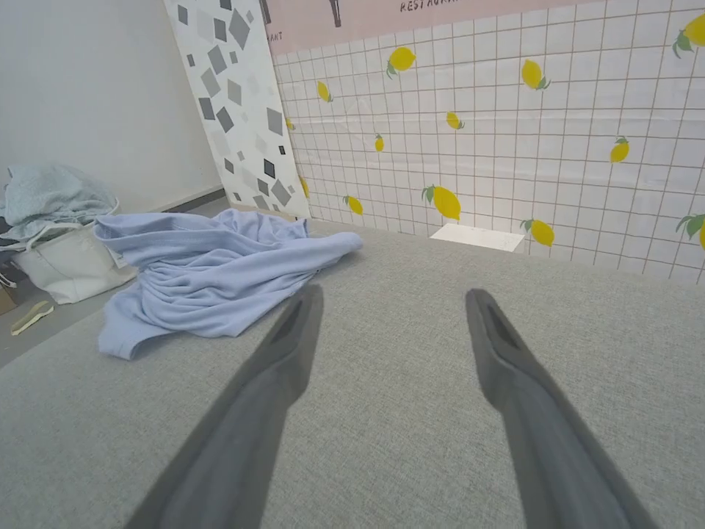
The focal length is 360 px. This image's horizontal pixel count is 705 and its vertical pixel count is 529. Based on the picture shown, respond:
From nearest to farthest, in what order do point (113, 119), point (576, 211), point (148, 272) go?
point (148, 272) → point (576, 211) → point (113, 119)

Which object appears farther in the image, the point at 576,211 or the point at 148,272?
the point at 576,211

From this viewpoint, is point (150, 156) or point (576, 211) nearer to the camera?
point (576, 211)

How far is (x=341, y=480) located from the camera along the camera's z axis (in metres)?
0.184

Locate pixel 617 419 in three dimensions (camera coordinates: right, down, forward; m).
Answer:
(0.141, 0.083, 0.180)

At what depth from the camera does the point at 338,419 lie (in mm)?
217

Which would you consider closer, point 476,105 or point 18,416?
point 18,416

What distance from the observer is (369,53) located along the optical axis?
84.2 centimetres

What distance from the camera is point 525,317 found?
0.263 m

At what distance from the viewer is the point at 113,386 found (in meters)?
0.287

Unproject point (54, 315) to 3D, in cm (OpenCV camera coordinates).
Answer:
(-95.1, 16.4, 120.5)

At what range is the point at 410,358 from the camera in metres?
0.249

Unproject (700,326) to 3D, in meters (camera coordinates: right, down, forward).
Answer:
(0.242, 0.043, 0.227)

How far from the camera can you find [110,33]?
4.756 feet

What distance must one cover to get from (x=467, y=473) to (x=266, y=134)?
1215 mm

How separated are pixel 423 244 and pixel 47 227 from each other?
48.13 inches

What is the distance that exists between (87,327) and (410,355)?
34.2cm

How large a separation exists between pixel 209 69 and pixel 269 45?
0.334 meters

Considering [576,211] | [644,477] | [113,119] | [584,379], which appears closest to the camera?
[644,477]

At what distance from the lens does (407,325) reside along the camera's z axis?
0.919 ft

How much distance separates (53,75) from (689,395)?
1.930 m

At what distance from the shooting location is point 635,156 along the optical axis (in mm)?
595

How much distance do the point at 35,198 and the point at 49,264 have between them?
0.675 ft
